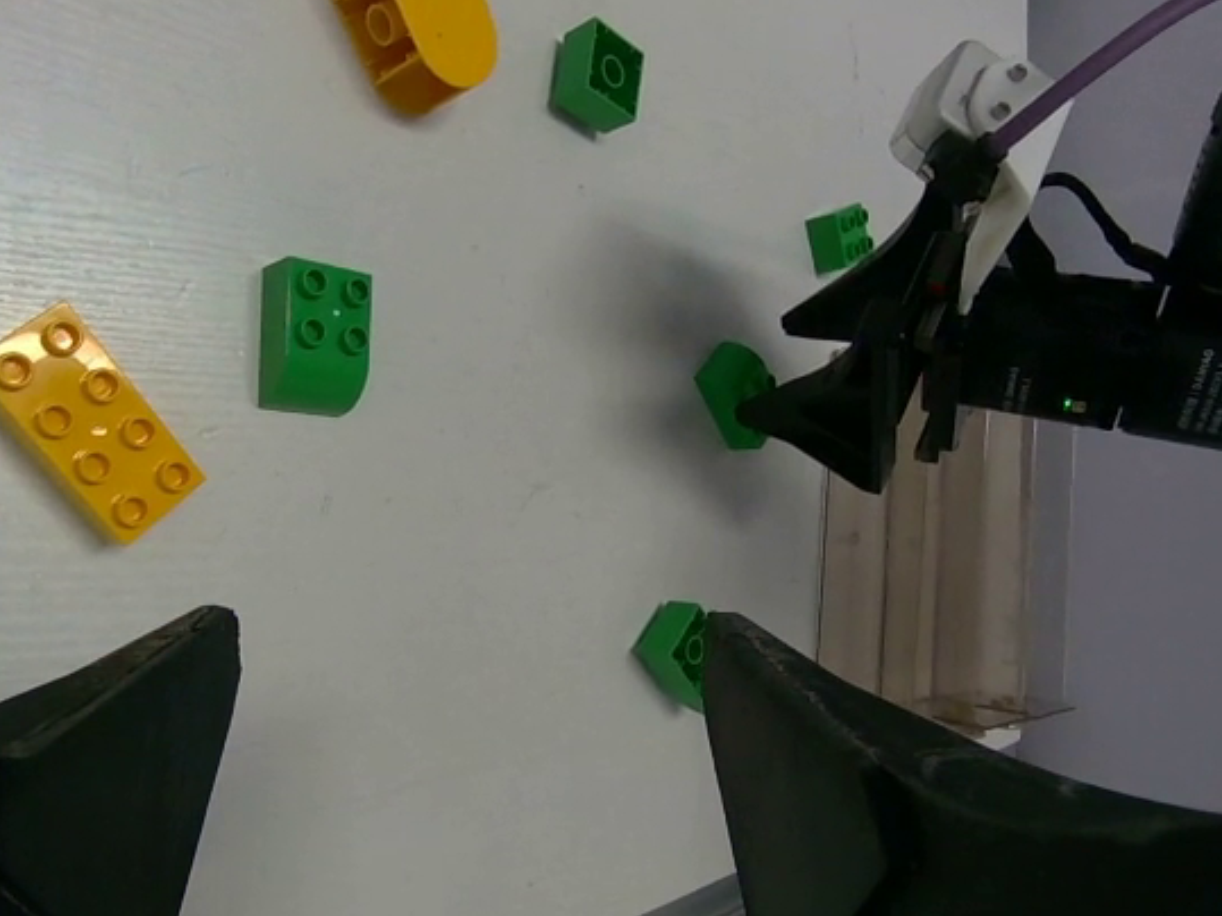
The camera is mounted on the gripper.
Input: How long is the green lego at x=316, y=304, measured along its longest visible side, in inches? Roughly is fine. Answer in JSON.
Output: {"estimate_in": 2}
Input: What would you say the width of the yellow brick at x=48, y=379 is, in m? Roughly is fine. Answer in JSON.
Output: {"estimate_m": 0.03}
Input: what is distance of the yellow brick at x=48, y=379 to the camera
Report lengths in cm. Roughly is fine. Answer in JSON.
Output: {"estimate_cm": 24}
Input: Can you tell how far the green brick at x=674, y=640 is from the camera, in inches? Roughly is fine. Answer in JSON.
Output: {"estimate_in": 16}
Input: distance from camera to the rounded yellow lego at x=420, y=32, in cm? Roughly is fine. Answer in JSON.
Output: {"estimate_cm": 30}
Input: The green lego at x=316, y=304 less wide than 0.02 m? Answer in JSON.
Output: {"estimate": false}
